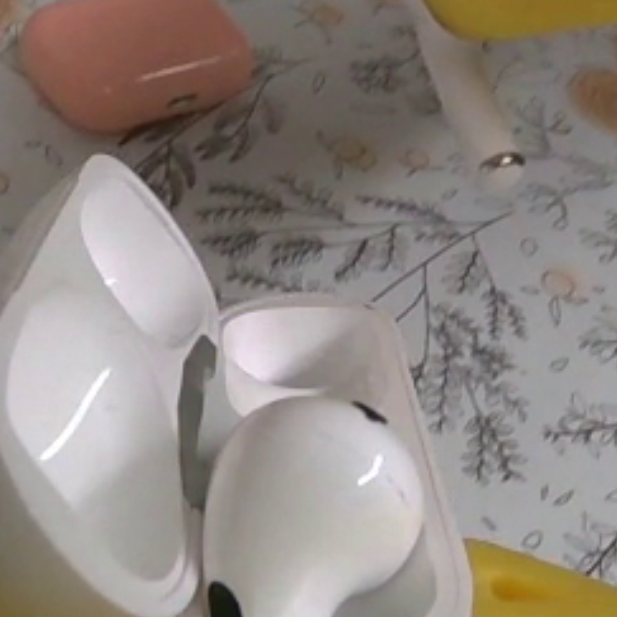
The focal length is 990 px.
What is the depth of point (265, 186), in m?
0.265
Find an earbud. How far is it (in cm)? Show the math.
Pixel: (313, 506)
Endpoints: (204, 528), (420, 528)
Apparent span = 420 - 204 = 216 px
True span ≈ 1.4 cm
Depth = focal length × true span / apparent span = 990 × 1.4 / 216 = 6.4 cm
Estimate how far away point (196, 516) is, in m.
0.071
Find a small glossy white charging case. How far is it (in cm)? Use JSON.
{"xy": [59, 410], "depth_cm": 6.4}
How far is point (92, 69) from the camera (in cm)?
25.6
